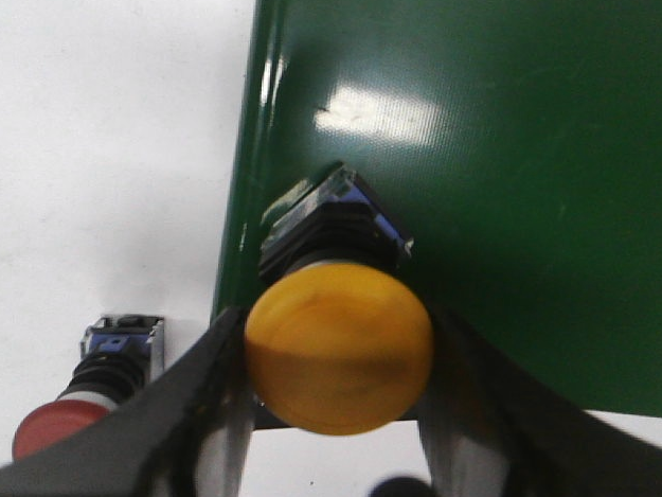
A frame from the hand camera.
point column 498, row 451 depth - 7.7 centimeters
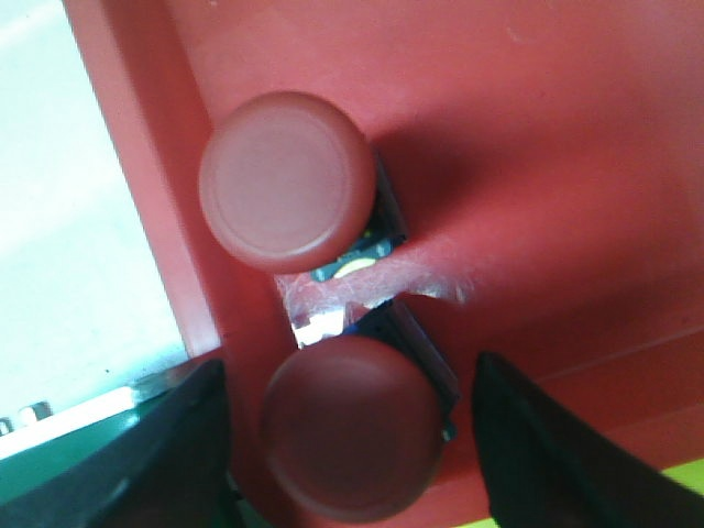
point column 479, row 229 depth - 17.8 centimeters
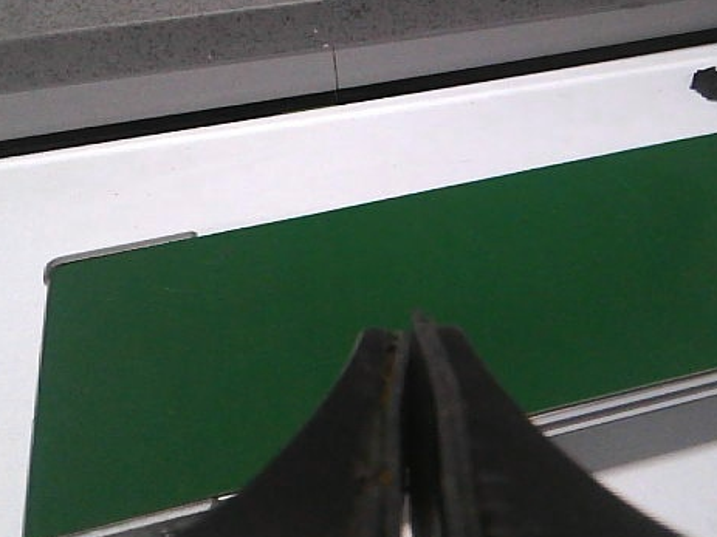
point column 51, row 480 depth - 33.5 centimeters
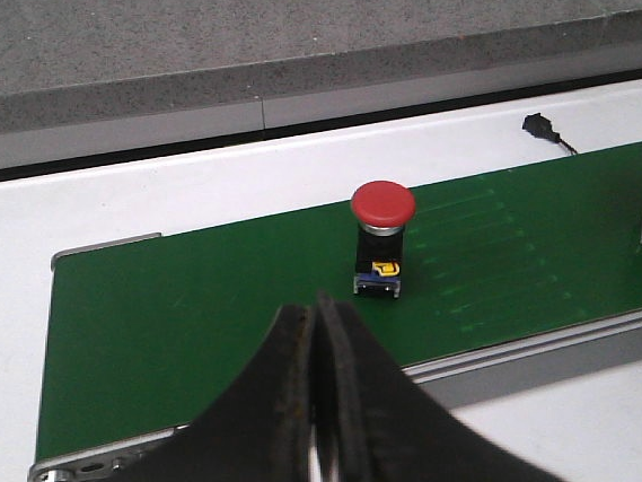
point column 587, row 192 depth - 43.2 centimeters
